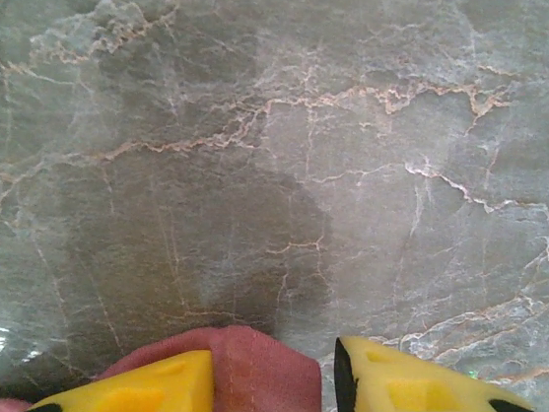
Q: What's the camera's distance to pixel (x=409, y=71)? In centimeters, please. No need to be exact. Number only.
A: 9
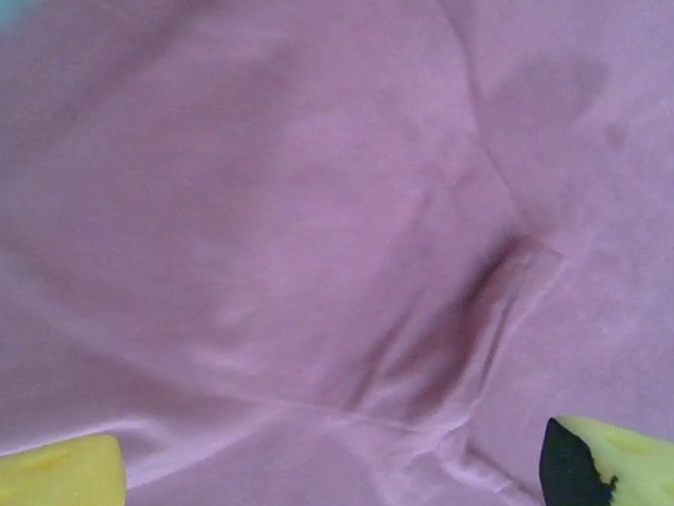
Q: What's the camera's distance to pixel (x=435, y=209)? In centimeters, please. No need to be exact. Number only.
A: 21
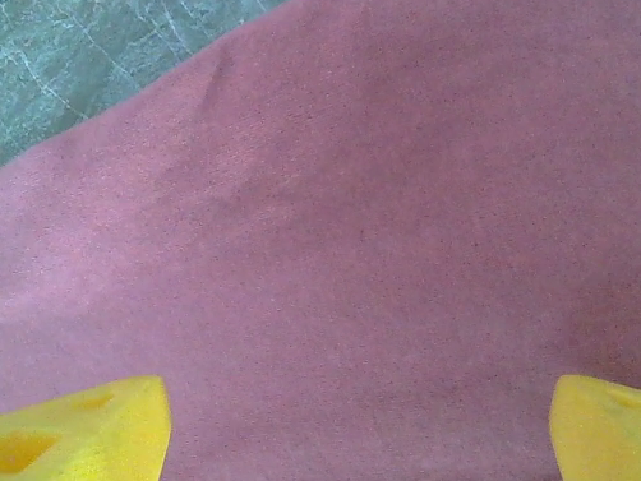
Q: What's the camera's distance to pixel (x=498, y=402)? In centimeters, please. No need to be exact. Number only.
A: 12
